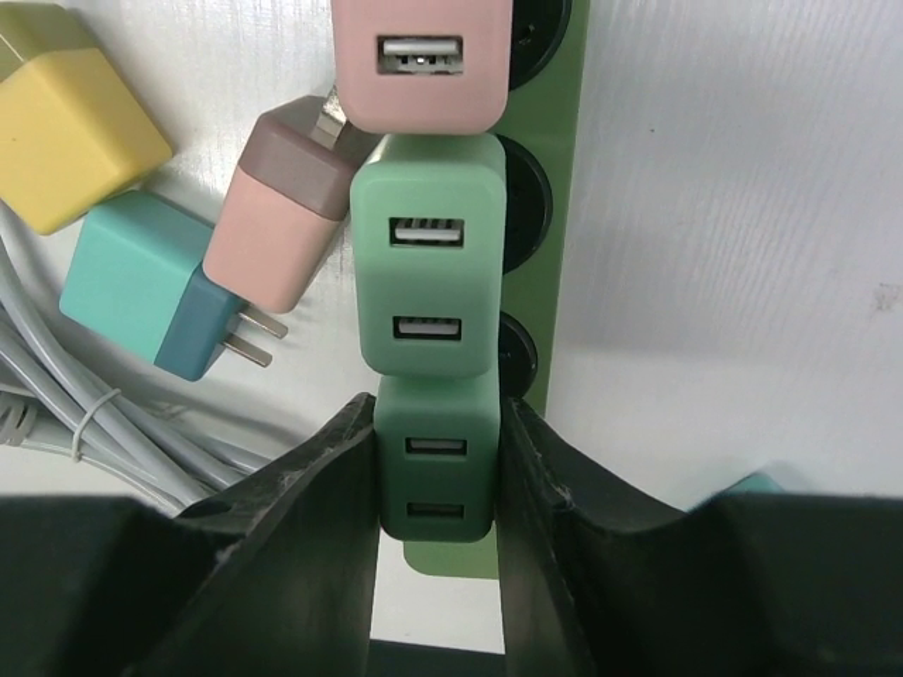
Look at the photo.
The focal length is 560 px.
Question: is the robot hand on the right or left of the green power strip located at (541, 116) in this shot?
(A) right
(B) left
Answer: (B)

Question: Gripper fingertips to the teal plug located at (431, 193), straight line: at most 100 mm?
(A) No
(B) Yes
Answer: (B)

